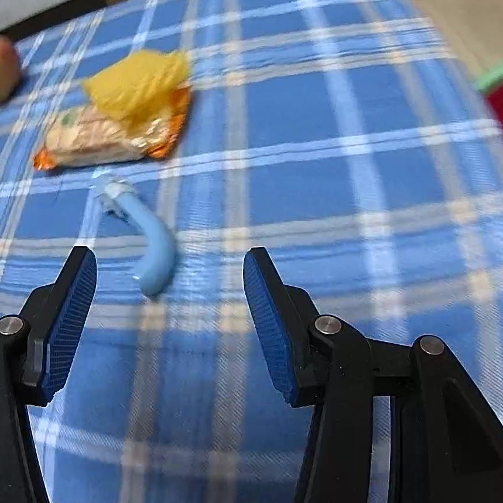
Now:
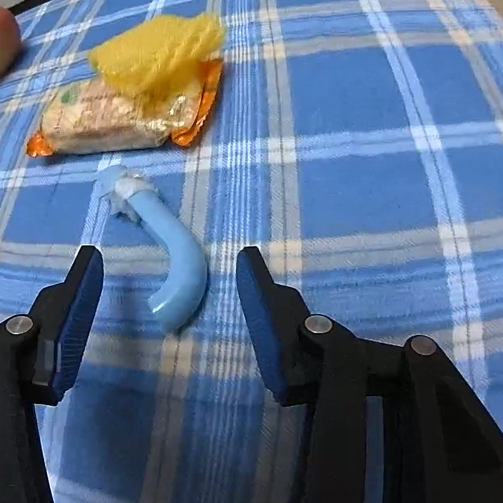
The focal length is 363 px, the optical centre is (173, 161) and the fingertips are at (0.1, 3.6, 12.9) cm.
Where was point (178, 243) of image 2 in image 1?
[154, 232]
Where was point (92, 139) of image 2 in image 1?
[87, 154]
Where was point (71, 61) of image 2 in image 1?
[67, 88]
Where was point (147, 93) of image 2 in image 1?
[131, 117]
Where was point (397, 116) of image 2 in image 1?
[332, 128]
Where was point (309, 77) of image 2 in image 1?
[262, 99]
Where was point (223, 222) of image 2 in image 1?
[189, 215]
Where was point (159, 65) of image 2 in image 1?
[139, 95]
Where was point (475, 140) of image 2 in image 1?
[401, 144]
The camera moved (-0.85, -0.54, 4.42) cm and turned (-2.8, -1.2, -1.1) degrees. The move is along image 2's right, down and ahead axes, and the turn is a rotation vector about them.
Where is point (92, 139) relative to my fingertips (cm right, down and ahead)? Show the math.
Match in image 1: (87, 154)
Lens distortion: small
Without the rotation = (87, 154) rotated by (2.8, 1.2, 1.1) degrees = (95, 135)
Shift in y = 135 − 139 = -4 px, too small to triangulate
Depth ≈ 17.8 cm
Right of the camera = (x − centre x) × depth / focal length = (92 − 173) × 17.8 / 363 = -4.0 cm
Down from the camera = (y − centre y) × depth / focal length = (139 − 161) × 17.8 / 363 = -1.1 cm
Offset = (right, down, depth) − fingertips = (-4.0, -1.1, 17.8) − (0.1, 3.6, 12.9) = (-4.1, -4.7, 4.9) cm
Between the fingers? no
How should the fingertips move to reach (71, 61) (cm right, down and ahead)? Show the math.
Match in image 1: (67, 88)
Lens distortion: small
Without the rotation = (67, 88) rotated by (2.8, 1.2, 1.1) degrees = (76, 68)
Shift in y = 68 − 61 = 7 px, too small to triangulate
Depth ≈ 25.8 cm
Right of the camera ≈ -7.6 cm
Down from the camera ≈ -7.6 cm
Offset = (right, down, depth) − fingertips = (-7.6, -7.6, 25.8) − (0.1, 3.6, 12.9) = (-7.7, -11.2, 12.9) cm
Between the fingers? no
